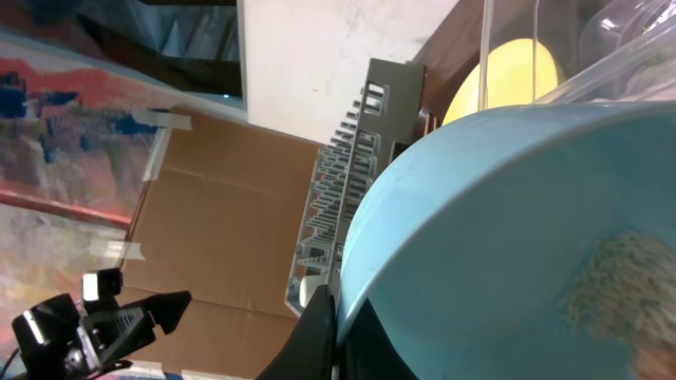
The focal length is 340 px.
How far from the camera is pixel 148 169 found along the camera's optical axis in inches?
44.38

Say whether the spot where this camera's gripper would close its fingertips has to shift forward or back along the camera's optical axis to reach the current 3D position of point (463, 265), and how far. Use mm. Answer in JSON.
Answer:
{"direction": "forward", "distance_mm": 26}

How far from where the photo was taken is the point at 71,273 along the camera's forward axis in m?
1.035

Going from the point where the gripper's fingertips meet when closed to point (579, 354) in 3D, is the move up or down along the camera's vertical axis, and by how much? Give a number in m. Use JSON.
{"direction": "down", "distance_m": 0.026}

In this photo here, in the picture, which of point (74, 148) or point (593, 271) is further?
point (74, 148)

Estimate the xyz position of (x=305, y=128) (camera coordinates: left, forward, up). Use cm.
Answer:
(9.8, 115.2, 20.1)

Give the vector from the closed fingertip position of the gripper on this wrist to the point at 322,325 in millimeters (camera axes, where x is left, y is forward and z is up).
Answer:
(2, -21, 5)

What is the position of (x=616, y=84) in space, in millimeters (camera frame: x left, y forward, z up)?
(-182, 219, 67)

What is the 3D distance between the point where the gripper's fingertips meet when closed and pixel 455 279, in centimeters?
5.1

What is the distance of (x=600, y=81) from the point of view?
0.233m

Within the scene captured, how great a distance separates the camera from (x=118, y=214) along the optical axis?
1.088 meters

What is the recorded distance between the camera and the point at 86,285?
48.1cm

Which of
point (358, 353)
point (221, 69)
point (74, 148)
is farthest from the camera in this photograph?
point (74, 148)

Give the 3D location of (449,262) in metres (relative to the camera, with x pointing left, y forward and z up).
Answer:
(-0.040, 0.119, -0.026)

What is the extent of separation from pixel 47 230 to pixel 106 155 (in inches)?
11.15

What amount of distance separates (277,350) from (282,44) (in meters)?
0.900

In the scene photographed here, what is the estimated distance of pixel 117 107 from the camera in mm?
1141

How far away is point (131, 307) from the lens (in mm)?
461

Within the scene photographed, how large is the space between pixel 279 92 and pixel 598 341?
0.935 meters

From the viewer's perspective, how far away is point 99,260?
3.453 feet

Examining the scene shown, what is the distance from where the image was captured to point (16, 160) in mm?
1059

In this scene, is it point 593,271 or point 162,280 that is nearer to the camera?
point 593,271

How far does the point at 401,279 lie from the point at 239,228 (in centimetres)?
107.9

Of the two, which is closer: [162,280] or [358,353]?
[358,353]

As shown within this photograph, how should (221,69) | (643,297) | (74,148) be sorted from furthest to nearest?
1. (74,148)
2. (221,69)
3. (643,297)

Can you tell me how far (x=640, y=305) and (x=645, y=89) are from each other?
0.464 ft

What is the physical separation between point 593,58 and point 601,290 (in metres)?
0.200
